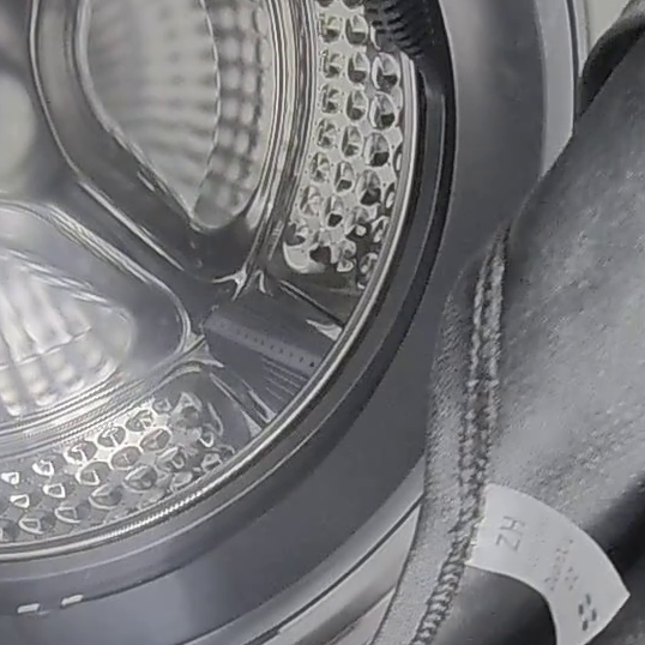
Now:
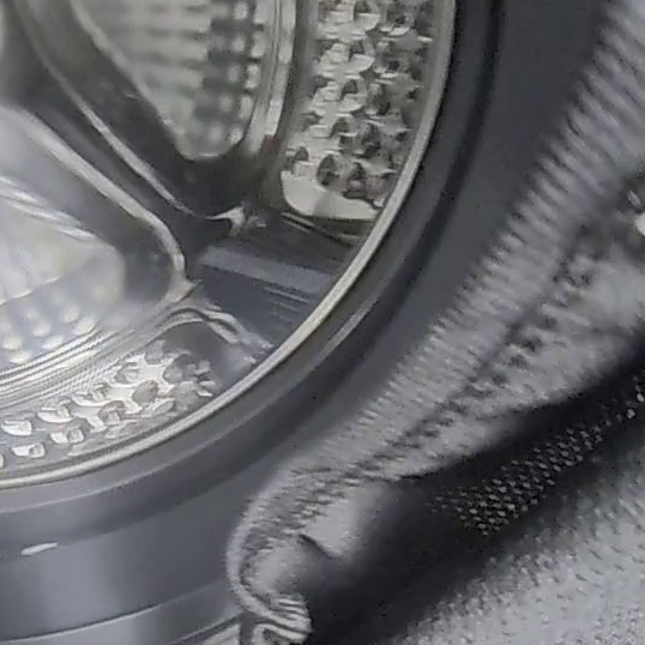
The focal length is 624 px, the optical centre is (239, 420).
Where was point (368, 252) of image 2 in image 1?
[338, 364]
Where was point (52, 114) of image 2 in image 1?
[77, 204]
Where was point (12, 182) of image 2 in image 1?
[42, 264]
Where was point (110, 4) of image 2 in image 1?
[131, 98]
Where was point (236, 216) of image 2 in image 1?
[238, 279]
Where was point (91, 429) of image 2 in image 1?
[109, 473]
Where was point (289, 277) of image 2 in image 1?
[282, 353]
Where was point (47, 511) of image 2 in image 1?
[80, 573]
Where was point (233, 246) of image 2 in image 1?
[234, 314]
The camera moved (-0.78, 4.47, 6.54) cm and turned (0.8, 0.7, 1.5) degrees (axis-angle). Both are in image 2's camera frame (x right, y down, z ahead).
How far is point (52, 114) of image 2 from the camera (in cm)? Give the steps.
Same point in image 1: (77, 204)
Lens distortion: too large to triangulate
Depth ~ 35.4 cm
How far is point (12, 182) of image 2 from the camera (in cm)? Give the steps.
Same point in image 1: (42, 264)
Lens distortion: too large to triangulate
Depth ~ 36.9 cm
